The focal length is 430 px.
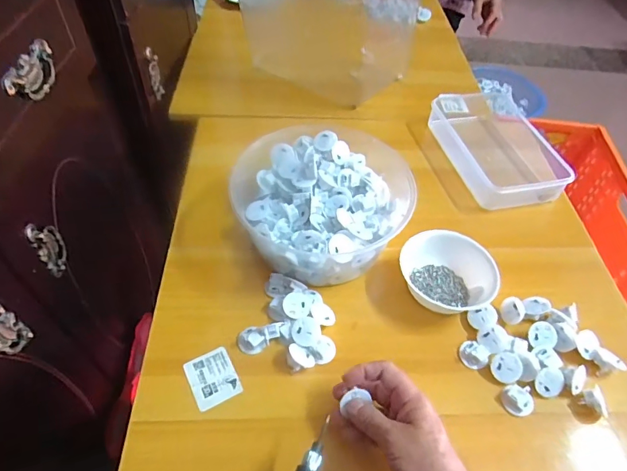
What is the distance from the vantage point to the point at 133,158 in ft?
2.531

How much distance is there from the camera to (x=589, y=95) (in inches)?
56.14

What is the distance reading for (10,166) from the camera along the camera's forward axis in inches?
17.48

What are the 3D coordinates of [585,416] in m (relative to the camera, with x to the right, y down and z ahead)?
(0.293, 0.194, 0.467)

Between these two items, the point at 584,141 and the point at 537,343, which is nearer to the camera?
the point at 537,343

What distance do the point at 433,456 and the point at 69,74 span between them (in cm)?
58.6

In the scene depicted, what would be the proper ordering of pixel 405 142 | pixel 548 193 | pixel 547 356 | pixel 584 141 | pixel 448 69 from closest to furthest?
pixel 547 356
pixel 548 193
pixel 405 142
pixel 448 69
pixel 584 141

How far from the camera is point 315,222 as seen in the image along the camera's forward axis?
1.791 feet

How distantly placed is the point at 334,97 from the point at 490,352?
513mm

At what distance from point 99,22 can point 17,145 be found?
238mm

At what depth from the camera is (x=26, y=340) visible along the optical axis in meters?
0.499

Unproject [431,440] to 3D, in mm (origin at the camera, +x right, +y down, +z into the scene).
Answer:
(100, 174, 369)

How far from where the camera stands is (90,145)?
25.08 inches

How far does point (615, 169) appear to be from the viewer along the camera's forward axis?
102.7 centimetres

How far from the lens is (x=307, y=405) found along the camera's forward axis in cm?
46.1

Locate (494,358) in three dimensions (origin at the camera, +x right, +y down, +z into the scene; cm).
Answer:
(20.4, 13.8, 48.9)

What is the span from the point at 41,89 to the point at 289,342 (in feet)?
1.267

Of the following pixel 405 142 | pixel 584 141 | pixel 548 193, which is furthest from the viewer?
pixel 584 141

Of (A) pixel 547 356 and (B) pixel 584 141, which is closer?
(A) pixel 547 356

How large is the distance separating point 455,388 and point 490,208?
0.283 metres

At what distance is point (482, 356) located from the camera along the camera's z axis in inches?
19.72

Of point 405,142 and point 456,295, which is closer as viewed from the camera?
point 456,295

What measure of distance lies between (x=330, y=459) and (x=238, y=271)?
0.250 metres
